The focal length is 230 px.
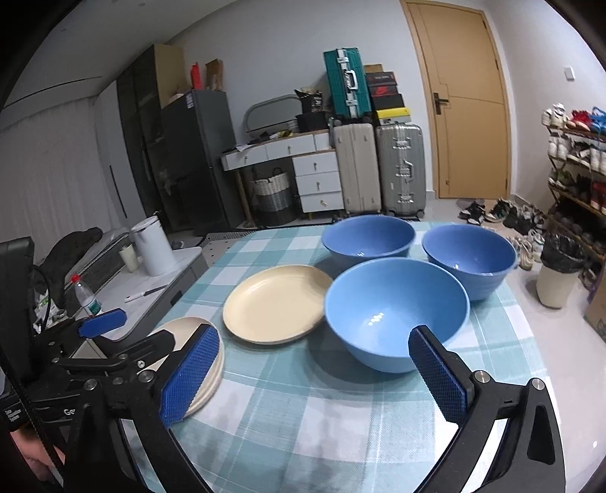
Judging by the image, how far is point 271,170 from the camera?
7.116 ft

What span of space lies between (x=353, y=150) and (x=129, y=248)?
5.041 ft

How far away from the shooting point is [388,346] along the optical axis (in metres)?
0.285

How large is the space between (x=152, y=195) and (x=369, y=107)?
244.8 cm

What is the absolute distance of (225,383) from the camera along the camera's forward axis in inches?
10.75

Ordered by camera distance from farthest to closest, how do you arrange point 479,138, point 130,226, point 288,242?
point 130,226 > point 479,138 > point 288,242

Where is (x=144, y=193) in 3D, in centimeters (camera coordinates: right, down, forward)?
(-202.6, -83.8, 216.0)

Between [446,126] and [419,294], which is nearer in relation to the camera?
[419,294]

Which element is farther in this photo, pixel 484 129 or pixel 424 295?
pixel 484 129

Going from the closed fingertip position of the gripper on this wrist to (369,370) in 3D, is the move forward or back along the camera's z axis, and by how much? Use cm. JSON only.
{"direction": "forward", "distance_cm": 13.2}

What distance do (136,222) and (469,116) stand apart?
13.140 ft

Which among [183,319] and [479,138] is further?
[479,138]

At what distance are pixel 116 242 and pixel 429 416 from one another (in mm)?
1925

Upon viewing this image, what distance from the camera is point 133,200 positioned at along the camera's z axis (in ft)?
7.327

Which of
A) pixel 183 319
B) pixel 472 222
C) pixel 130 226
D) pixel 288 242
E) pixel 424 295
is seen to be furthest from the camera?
pixel 130 226

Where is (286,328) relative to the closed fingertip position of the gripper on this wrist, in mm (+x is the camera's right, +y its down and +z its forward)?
(-43, 64, 220)

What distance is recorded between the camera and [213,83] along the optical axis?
169.2 centimetres

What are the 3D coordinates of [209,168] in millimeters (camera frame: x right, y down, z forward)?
(-915, -833, 1788)

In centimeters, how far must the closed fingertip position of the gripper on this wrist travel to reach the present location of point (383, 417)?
16.8

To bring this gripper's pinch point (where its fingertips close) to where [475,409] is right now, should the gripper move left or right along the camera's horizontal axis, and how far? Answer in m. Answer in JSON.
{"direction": "right", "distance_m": 0.049}

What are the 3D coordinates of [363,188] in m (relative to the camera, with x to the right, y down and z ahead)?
(0.380, -0.561, 1.670)

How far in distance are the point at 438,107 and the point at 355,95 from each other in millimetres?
860

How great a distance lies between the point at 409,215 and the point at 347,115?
2.937ft

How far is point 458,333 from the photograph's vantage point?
7.21 inches

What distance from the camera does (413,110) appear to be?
5.279 feet

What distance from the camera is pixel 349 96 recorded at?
1.343 metres

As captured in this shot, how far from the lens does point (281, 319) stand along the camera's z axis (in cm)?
36.9
